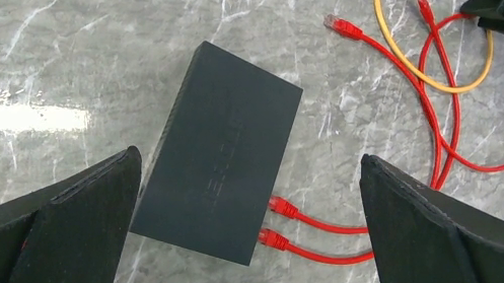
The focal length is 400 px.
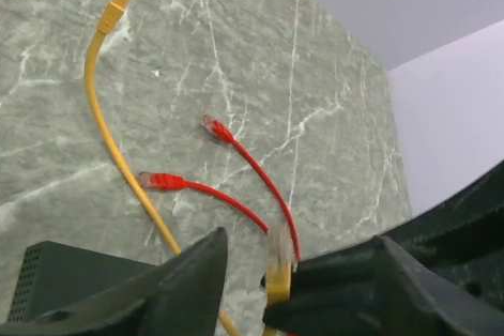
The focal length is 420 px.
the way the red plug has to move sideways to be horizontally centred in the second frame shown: right.
